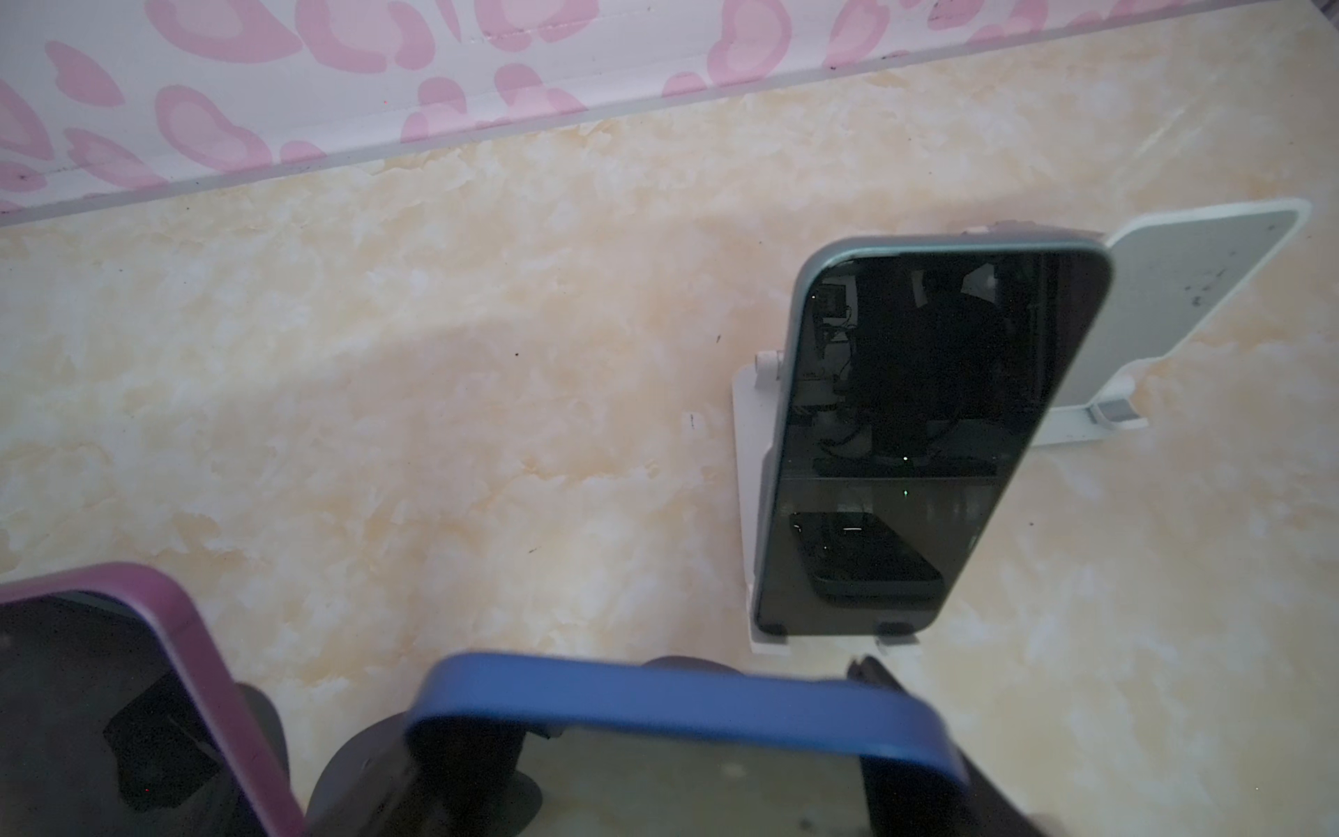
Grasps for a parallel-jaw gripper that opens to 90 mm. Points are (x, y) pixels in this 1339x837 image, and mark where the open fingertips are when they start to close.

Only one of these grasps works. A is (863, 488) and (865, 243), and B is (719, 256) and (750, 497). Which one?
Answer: A

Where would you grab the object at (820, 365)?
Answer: [[751, 339], [1084, 370]]

